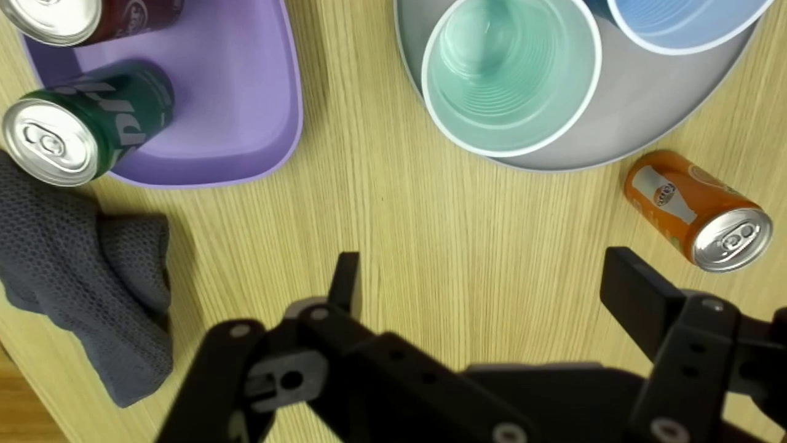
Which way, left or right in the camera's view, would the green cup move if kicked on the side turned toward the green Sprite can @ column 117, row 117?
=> Right.
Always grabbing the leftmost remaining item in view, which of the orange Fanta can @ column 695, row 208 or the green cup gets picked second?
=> The orange Fanta can.
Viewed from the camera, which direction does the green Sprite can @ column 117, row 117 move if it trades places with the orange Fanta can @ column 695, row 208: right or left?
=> Right.
